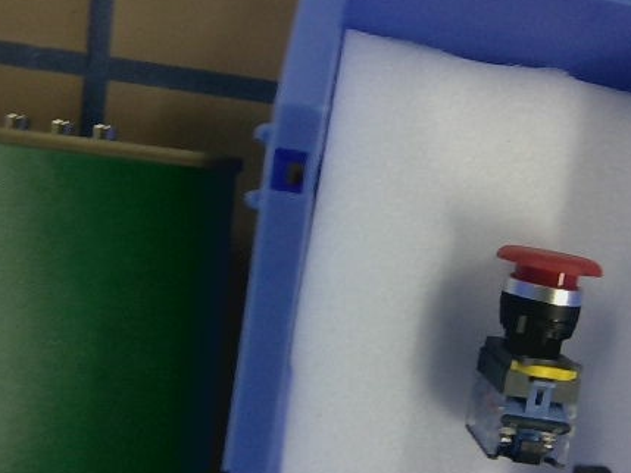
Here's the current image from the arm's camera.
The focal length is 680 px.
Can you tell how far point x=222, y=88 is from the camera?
~29.0 cm
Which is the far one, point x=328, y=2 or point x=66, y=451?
point x=66, y=451
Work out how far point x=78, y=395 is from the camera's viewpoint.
~23.0 cm
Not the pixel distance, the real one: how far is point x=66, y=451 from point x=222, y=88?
~15.3 cm
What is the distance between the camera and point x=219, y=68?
~29.0 cm
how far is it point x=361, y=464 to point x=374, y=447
~1.0 cm
